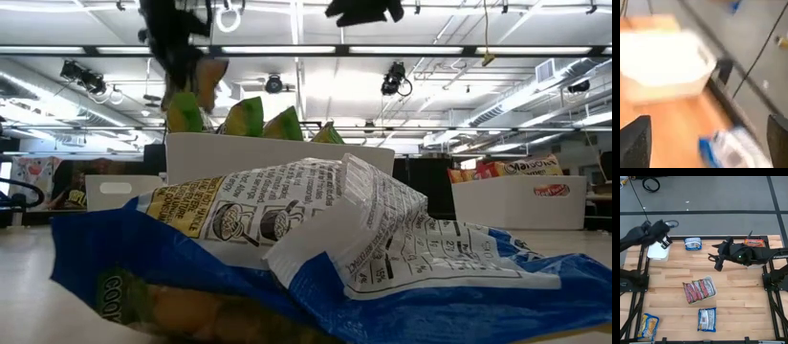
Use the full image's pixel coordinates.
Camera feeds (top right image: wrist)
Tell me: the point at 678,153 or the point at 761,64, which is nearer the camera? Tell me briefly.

The point at 678,153, it seems.

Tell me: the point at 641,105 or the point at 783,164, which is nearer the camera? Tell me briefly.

The point at 783,164, it seems.

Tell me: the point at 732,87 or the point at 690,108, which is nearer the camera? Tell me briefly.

The point at 690,108, it seems.

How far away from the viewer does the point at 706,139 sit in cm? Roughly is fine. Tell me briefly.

Approximately 48 centimetres.

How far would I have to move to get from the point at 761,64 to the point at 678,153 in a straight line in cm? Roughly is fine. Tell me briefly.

approx 196 centimetres

